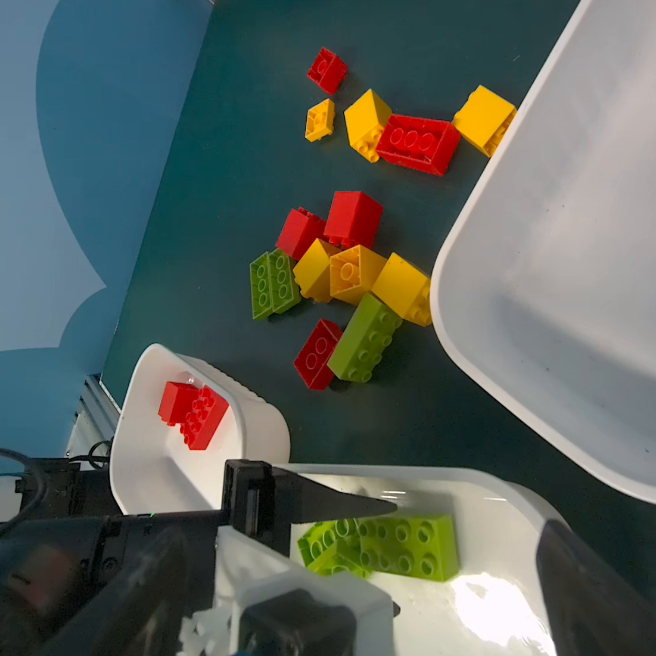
1. If the yellow lego at pixel 483,118 were moved farther out on its current side of the gripper, which way would it go in the image, right or left?
right
2. If the yellow lego at pixel 483,118 is the target, is a leftward correction in the camera view the wrong move?
yes
